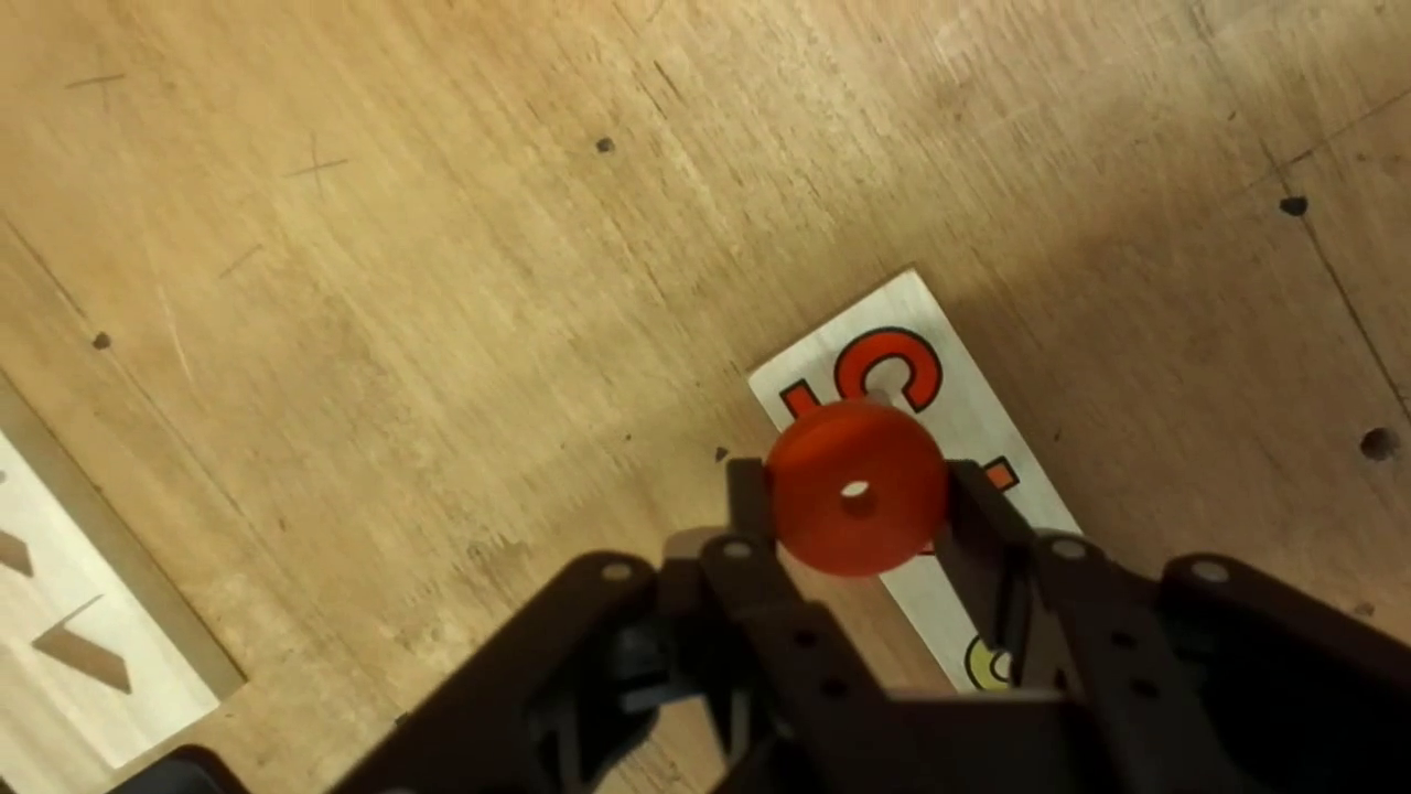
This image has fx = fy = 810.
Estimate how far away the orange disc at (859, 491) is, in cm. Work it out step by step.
Actual size ≈ 3.6 cm
Opposite edges: (849, 402), (869, 577)
Size in the image = √((869 - 849)² + (577 - 402)²) = 176 px
Depth = focal length · actual size / size in the image = 810 · 3.6 / 176 = 16.6 cm
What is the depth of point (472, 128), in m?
0.22
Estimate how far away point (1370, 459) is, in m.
0.22
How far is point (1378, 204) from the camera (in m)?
0.21
